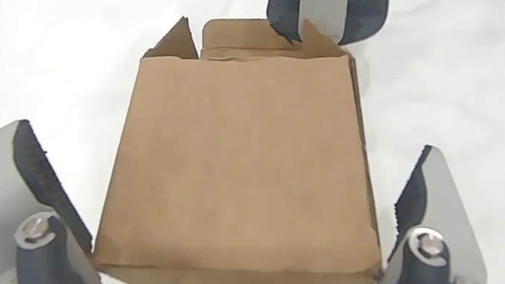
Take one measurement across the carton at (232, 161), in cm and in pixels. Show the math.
True span ≈ 7.9 cm
Edge pixels: (116, 156), (367, 167)
Span in pixels = √((367 − 116)² + (167 − 156)²) = 251 px
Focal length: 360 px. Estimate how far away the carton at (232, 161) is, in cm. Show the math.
Depth = focal length × true span / span in pixels = 360 × 7.9 / 251 = 11.3 cm
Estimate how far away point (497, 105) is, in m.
0.209
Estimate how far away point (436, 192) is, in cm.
10.0
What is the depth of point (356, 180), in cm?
10.5
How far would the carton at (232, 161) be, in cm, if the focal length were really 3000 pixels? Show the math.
Depth = focal length × true span / span in pixels = 3000 × 7.9 / 251 = 94.4 cm
